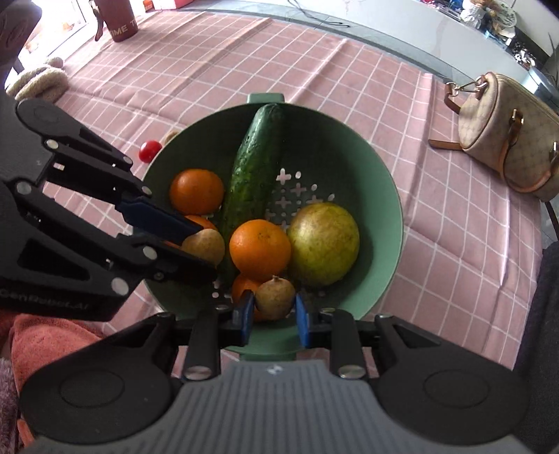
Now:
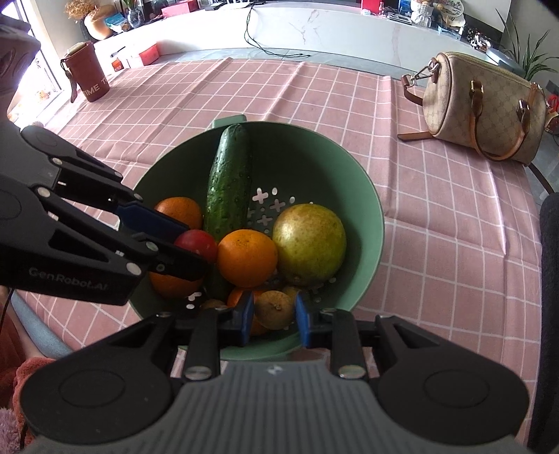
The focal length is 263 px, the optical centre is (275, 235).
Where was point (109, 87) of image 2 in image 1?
[137, 29]
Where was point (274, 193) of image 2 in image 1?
[298, 176]
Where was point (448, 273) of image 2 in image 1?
[445, 292]
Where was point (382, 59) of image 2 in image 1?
[422, 47]
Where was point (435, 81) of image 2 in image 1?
[479, 98]
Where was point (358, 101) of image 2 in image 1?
[396, 94]
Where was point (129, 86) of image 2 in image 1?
[159, 31]
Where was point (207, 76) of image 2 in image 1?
[243, 34]
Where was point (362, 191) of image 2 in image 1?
[388, 204]
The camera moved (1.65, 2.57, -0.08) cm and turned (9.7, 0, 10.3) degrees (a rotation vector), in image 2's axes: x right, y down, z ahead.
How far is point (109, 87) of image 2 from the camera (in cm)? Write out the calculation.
Same point in image 1: (137, 29)
Lens distortion: too large to triangulate
Estimated depth ≈ 48.5 cm
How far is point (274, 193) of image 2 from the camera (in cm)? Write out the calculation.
Same point in image 1: (298, 176)
Lens distortion: small
Corrected for the turn = (298, 176) rotated by (-9.7, 0, -10.3) degrees = (291, 218)
Parallax in y = 218 - 193 = 25 px
Pixels from centre = 218 - 235 = -17 px
Depth = (focal length · move down - pixels from centre · move ahead) / parallax = (263 · 2.57 - (-17) · (-0.08)) / 25 = (675.91 - 1.36) / 25 = 674.55 / 25 = 27.0 cm
